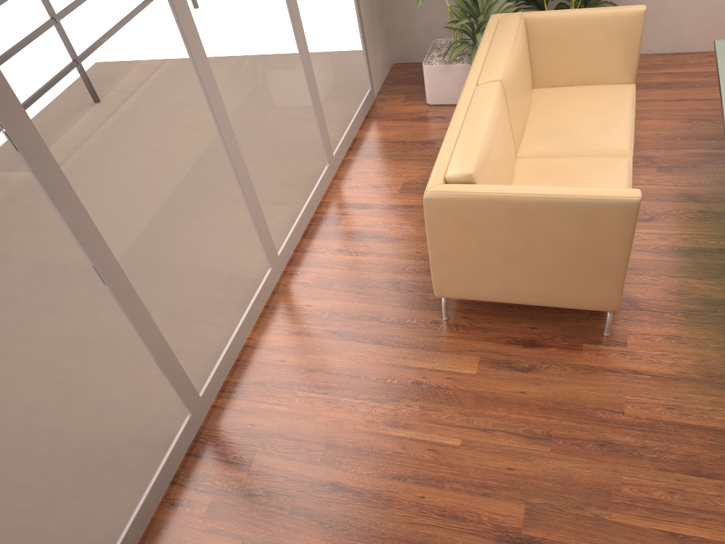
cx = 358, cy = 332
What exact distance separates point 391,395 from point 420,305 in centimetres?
60

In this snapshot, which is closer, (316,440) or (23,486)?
(23,486)

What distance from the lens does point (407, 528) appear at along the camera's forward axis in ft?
8.26

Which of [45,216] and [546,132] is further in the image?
[546,132]

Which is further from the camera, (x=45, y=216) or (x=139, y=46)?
(x=139, y=46)

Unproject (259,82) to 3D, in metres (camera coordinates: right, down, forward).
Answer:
(-0.51, -1.30, 3.24)

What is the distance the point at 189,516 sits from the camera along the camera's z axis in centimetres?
273

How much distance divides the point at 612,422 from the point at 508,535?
0.69m

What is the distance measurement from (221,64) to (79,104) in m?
0.96

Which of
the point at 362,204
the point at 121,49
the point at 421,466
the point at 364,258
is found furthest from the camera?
the point at 362,204

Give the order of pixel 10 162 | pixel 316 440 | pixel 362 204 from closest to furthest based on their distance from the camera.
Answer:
pixel 10 162 → pixel 316 440 → pixel 362 204

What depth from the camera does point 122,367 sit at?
248 cm

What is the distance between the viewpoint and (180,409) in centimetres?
287

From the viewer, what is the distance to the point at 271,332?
340 centimetres

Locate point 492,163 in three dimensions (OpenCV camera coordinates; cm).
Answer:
(61, -76, 282)

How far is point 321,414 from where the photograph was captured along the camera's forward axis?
2.97 meters

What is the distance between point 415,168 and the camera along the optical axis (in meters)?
4.19

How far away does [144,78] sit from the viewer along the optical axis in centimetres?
242

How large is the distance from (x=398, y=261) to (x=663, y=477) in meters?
1.79

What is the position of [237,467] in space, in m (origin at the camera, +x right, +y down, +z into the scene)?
(-0.55, 0.61, 2.86)

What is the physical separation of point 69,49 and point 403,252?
2.05 meters

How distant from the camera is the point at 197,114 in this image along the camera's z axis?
2768 mm

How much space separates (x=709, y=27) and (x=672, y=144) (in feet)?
4.06
